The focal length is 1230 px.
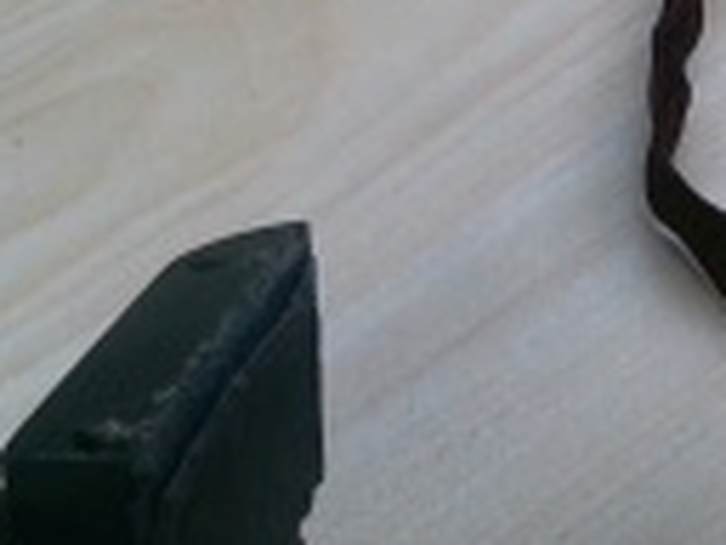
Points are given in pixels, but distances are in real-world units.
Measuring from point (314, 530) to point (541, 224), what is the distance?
4.9 cm

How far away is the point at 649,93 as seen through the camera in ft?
0.537

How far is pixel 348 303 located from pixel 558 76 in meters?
0.045

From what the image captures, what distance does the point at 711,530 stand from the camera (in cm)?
14.1

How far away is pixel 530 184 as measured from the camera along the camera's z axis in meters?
0.166

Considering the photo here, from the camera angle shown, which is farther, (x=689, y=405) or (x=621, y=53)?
(x=621, y=53)

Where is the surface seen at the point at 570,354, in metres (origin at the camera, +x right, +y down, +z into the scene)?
(0.027, 0.010, 0.154)

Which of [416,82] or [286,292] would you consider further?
[416,82]

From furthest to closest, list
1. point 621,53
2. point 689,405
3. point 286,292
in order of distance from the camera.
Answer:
point 621,53
point 689,405
point 286,292

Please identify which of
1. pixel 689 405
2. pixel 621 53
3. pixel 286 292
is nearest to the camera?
pixel 286 292

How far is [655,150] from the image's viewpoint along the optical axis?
0.522 ft

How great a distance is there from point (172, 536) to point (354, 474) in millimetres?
81

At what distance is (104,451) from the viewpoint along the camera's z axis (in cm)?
7.1

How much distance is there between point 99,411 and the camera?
0.075 m

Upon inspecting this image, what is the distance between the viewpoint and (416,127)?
17.4cm

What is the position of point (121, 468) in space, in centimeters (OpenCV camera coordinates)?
(-1.2, 1.0, 7.0)

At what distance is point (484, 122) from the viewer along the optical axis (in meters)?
0.172

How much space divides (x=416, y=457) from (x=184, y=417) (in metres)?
0.080

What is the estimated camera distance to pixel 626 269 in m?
0.158

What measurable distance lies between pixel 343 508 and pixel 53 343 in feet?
0.147

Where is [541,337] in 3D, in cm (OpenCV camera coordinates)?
(2.3, 0.8, 15.6)

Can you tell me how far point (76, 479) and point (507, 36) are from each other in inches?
4.82

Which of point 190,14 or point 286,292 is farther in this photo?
point 190,14
